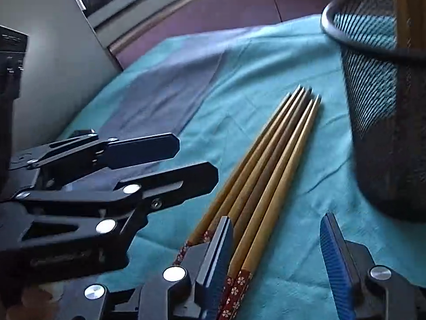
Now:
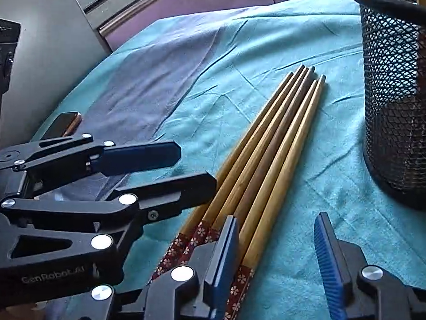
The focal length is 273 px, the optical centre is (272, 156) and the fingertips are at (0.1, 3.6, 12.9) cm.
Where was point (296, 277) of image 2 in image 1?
[288, 280]
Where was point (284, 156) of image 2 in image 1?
[281, 171]
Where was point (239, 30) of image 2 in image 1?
[243, 52]
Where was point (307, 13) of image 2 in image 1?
[305, 34]
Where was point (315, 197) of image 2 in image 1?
[307, 209]
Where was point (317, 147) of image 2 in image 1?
[311, 164]
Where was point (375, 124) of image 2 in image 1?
[359, 145]
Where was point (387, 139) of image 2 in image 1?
[370, 158]
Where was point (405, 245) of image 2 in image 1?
[389, 252]
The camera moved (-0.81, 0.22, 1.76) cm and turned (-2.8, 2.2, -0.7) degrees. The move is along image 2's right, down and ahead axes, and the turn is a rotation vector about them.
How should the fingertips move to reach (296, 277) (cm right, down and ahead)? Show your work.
In image 1: (288, 280)
Lens distortion: large, but it mostly cancels out here
Without the rotation = (288, 280) rotated by (2.8, -2.2, 0.7) degrees = (276, 264)
Disparity in x = 276 - 296 = -20 px
Pixels from centre = 276 - 272 = 4 px
Depth = (focal length * move right - pixels from centre * move ahead) / disparity = (273 * (-0.81) - 4 * 1.76) / (-20) = (-221.13 - 7.04) / (-20) = -228.17 / (-20) = 11.4 cm
Right of the camera ≈ 1.0 cm
Down from the camera ≈ 5.4 cm
Offset = (right, down, depth) - fingertips = (1.0, 5.4, 11.4) - (0.1, 3.6, 12.9) = (0.9, 1.8, -1.5) cm
Between the fingers? maybe
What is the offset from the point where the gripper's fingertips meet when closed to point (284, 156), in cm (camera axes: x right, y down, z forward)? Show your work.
In image 1: (281, 171)
Lens distortion: small
Without the rotation = (281, 171) rotated by (2.8, -2.2, 0.7) degrees = (270, 158)
Disparity in x = 270 - 284 = -14 px
Pixels from centre = 270 - 272 = -2 px
Depth = (focal length * move right - pixels from centre * move ahead) / disparity = (273 * (-0.81) - (-2) * 1.76) / (-14) = (-221.13 - (-3.52)) / (-14) = -217.61 / (-14) = 15.5 cm
Right of the camera = (x - centre x) * depth / focal length = (284 - 272) * 15.5 / 273 = 0.7 cm
Down from the camera = (y - centre y) * depth / focal length = (156 - 156) * 15.5 / 273 = 0.0 cm
Offset = (right, down, depth) - fingertips = (0.7, 0.0, 15.5) - (0.1, 3.6, 12.9) = (0.6, -3.6, 2.6) cm
Between the fingers? no
